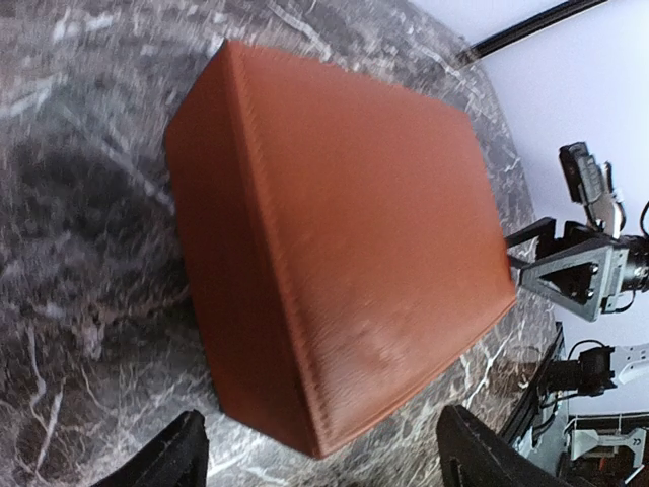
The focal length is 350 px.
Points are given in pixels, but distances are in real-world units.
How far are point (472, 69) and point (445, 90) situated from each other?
22.6cm

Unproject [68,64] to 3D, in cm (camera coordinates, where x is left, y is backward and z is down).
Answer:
(14.7, -15.1, -10.7)

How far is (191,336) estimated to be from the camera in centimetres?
17.6

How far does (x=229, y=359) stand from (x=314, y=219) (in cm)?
7.8

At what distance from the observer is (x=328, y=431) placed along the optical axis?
0.116 metres

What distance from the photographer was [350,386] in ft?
0.413

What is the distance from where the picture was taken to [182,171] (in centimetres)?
16.8

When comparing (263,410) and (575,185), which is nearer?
(263,410)

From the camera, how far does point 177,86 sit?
0.197 metres

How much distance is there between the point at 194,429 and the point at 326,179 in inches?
4.08

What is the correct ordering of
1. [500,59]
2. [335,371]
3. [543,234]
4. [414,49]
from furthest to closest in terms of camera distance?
[500,59], [414,49], [543,234], [335,371]

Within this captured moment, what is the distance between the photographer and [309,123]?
14.1 centimetres

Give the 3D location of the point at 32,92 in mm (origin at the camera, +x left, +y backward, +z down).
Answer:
(157, -136, -84)

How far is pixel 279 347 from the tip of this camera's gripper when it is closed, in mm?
36

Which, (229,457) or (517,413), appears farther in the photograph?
(517,413)

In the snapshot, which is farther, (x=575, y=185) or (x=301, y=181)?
(x=575, y=185)

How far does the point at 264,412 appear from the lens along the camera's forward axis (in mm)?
137

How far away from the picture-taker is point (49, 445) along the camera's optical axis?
113 mm

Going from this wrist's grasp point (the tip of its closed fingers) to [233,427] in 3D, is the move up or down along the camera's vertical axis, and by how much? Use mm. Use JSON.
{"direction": "down", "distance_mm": 51}

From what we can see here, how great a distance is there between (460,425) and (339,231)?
85mm

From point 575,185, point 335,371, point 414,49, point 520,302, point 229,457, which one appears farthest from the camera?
point 520,302

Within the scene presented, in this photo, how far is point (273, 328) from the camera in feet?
0.399

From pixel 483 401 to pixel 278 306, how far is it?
0.375 meters

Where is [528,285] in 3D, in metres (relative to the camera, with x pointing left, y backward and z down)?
(-0.167, -0.238, 0.032)

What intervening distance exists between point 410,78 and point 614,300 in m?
0.345

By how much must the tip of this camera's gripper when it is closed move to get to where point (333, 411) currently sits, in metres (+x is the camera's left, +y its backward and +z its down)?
(-0.004, -0.027, 0.008)

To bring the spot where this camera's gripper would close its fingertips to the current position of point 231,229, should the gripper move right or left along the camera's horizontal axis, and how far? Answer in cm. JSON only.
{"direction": "left", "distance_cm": 3.5}
